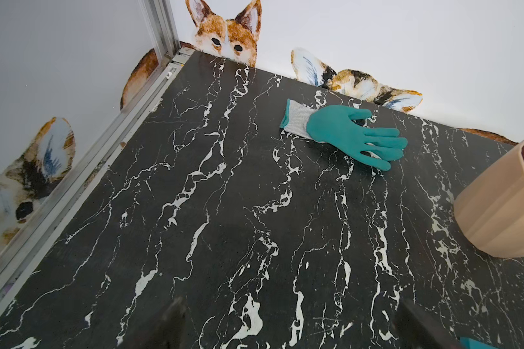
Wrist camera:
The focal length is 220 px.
What's the sideways correction so the jaws line up with the pot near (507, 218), in inches? A rough figure will do. Return JSON. Count right as positive. Answer: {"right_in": 11}
Would the pot remain out ahead of the end effector after it moves 20 in forward? Return JSON. Answer: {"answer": false}
How far past the fingertips, in the pointing direction, is the glove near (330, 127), in inches? A rough figure will do. Return JSON. Answer: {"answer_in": 12}
Does the glove appear on the left or right relative to the tool tip? Return JSON. Answer: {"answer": "right"}
